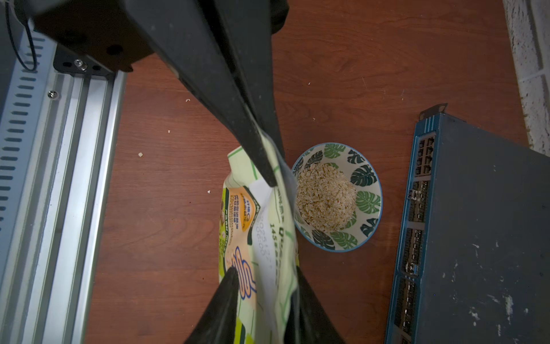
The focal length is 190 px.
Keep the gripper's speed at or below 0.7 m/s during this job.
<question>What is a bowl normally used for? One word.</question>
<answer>Food</answer>
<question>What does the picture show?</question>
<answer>A dark gripper holds a pale packet with colourful print above a reddish-brown surface, next to a leaf-patterned bowl of pale, grainy food.</answer>
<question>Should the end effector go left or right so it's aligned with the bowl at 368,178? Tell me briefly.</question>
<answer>My answer: right.</answer>
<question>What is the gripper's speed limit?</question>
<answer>The gripper's speed limit is 0.7 m/s.</answer>
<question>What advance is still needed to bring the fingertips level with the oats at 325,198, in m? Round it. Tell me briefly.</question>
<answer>About 0.16 m along the axis.</answer>
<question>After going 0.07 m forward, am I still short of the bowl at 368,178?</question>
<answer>Yes</answer>
